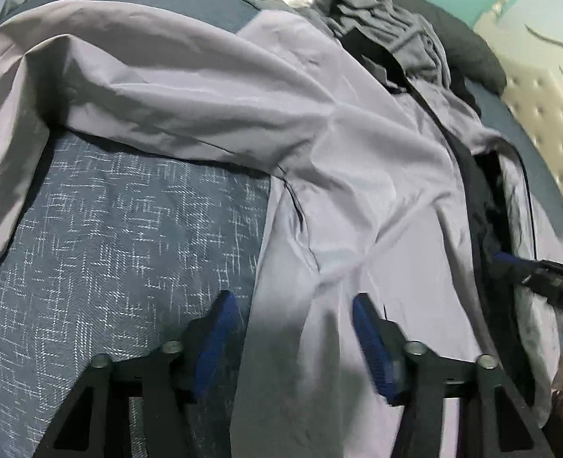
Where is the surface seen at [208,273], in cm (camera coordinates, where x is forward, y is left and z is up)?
(16.2, 4.7, -2.9)

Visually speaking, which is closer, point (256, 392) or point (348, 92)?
point (256, 392)

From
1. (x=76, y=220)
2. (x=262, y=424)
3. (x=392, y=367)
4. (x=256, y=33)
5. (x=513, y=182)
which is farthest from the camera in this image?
(x=513, y=182)

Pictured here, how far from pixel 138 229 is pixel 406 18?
0.649 metres

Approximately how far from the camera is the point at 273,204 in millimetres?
194

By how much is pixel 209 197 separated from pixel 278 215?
0.052 meters

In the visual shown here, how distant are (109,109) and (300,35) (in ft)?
0.616

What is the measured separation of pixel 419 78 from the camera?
383 mm

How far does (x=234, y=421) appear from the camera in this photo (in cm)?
11.7

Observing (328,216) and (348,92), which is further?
(348,92)

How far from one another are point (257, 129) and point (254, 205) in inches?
2.22

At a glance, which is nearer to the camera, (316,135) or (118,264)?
(118,264)

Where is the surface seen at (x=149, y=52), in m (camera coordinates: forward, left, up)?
(0.126, 0.088, 0.114)

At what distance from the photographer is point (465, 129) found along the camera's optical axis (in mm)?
321

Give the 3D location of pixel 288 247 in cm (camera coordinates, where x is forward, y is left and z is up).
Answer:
(17.1, -0.4, -1.2)

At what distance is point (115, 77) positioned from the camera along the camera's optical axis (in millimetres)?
123

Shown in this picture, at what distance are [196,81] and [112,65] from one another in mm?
62

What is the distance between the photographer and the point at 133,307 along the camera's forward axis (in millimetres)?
131

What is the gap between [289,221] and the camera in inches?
7.09

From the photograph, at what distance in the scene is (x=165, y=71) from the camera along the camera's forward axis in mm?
141

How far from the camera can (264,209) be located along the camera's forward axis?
7.81 inches

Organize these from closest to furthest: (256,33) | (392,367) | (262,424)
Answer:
(392,367), (262,424), (256,33)

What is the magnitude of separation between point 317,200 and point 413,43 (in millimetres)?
420
